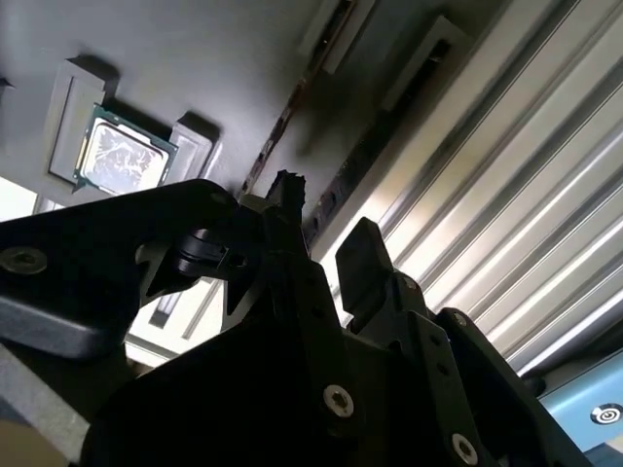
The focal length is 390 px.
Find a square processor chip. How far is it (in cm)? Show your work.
Pixel: (124, 160)
Edges: (82, 145), (167, 172)
Size in the image = √((167 − 82)² + (172 − 145)²) = 89 px
Physical size ≈ 3.7 cm
Distance = focal length × physical size / size in the image = 390 × 3.7 / 89 = 16.2 cm
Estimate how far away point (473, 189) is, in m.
0.189
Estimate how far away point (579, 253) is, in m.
0.205
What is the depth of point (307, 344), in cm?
7.0
